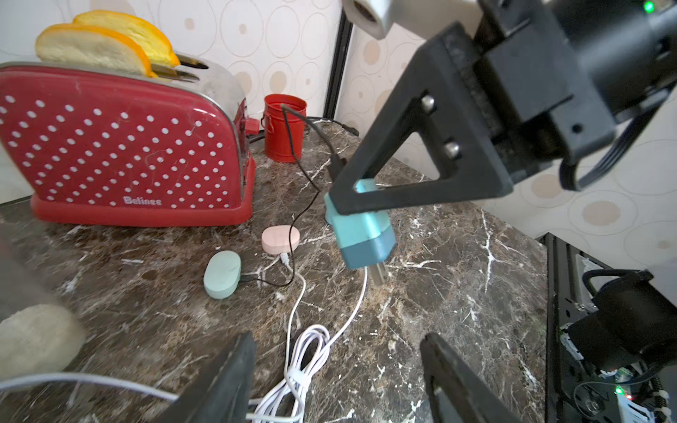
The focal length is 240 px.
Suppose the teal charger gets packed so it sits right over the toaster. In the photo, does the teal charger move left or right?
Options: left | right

left

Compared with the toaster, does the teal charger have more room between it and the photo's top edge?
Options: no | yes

yes

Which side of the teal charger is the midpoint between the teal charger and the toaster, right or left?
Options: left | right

left

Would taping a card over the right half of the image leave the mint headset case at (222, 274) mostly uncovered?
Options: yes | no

yes

